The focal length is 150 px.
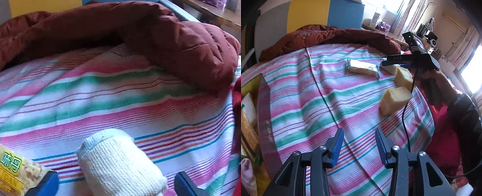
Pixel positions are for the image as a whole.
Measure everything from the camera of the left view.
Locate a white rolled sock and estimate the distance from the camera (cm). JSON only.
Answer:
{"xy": [122, 170], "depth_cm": 9.7}

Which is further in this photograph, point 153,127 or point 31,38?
point 31,38

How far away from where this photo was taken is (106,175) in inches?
3.73

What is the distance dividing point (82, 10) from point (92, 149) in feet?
0.67

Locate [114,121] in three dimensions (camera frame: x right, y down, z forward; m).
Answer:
(-0.007, 0.027, 0.170)

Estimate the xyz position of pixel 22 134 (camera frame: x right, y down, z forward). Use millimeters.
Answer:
(-124, 39, 157)

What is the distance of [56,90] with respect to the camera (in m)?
0.20

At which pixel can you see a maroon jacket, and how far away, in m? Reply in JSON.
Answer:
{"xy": [117, 39], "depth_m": 0.258}

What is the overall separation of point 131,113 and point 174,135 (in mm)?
56

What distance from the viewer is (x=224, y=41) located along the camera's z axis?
0.20 m

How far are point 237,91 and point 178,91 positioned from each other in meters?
0.10

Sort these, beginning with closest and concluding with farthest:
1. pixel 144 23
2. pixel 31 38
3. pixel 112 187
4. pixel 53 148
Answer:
pixel 112 187, pixel 53 148, pixel 144 23, pixel 31 38

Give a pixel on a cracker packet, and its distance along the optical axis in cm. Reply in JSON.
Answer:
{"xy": [9, 173], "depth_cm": 10.7}

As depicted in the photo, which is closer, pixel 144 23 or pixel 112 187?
pixel 112 187

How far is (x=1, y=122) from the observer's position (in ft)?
0.54

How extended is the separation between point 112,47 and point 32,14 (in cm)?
27.0

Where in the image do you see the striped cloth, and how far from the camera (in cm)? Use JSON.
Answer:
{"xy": [92, 110], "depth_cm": 17.9}

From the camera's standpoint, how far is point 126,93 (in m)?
0.20

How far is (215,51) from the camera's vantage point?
0.17m

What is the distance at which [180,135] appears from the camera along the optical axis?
0.16 meters

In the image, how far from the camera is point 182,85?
20.6 centimetres
